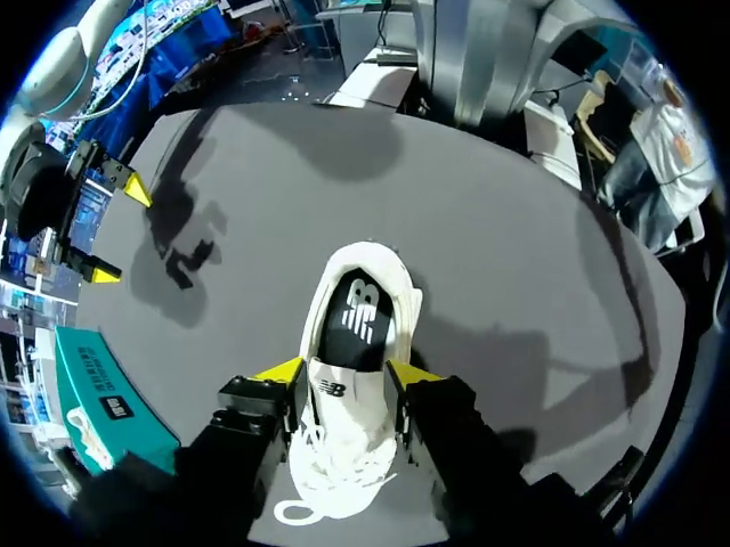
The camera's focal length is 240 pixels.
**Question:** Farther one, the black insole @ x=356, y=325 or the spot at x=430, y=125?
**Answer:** the spot at x=430, y=125

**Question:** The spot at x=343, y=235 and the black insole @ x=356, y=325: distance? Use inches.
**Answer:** 4.3 in

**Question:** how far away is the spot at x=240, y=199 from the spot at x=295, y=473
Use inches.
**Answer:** 13.6 in

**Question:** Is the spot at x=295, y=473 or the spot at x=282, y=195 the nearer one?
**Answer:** the spot at x=295, y=473

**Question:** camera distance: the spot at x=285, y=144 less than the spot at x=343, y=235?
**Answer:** no

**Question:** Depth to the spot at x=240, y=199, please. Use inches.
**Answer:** 12.1 in

